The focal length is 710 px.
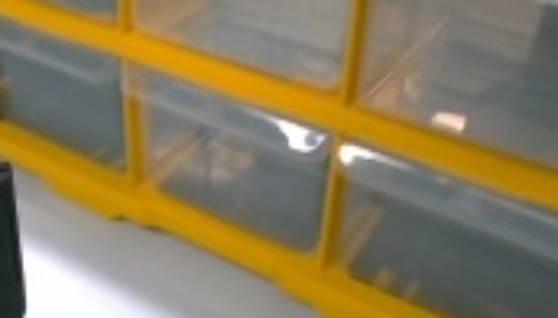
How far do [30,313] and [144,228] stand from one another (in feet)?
0.269

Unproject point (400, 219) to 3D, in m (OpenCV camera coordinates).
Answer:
(0.054, 0.027, 0.318)

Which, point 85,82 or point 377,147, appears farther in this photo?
point 85,82

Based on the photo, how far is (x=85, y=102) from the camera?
39.5 cm

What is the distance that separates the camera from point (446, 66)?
27.1cm

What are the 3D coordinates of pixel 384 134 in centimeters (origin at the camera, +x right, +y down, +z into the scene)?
(4.3, -1.0, 29.0)

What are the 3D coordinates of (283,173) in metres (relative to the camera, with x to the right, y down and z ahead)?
(0.002, 0.007, 0.343)

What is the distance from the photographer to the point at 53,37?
0.369m

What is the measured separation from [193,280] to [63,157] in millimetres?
114

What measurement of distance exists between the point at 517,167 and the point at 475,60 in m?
0.043

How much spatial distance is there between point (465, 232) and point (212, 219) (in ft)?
0.454

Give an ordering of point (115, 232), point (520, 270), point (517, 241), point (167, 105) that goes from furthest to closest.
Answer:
1. point (115, 232)
2. point (167, 105)
3. point (520, 270)
4. point (517, 241)

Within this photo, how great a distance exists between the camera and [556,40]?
0.245m

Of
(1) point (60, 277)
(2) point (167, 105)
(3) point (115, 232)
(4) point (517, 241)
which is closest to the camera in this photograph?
(4) point (517, 241)

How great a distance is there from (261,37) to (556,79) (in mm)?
124

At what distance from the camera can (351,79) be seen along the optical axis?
0.956ft

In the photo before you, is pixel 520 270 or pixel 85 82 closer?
pixel 520 270

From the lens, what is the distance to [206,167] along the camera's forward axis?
37.0 centimetres

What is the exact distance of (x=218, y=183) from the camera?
369 mm

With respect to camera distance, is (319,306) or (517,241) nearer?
(517,241)

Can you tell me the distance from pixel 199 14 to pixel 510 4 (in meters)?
0.140

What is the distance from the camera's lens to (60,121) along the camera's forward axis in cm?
41.6

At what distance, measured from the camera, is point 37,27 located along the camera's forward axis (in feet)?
1.217
